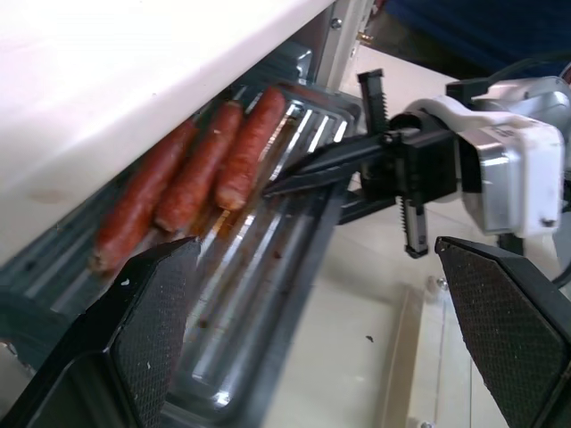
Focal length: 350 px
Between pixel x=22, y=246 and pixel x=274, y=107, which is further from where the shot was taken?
Pixel x=274, y=107 is further.
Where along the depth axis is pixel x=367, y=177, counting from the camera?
I'd estimate 22.4 centimeters.
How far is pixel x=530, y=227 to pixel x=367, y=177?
approx 9.8 centimeters
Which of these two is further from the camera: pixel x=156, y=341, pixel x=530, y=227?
It would be pixel x=530, y=227.
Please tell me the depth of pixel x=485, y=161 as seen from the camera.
Roughly 14.1 centimeters from the viewpoint.
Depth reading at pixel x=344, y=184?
Pixel x=344, y=184 sits about 20.6 centimeters away.
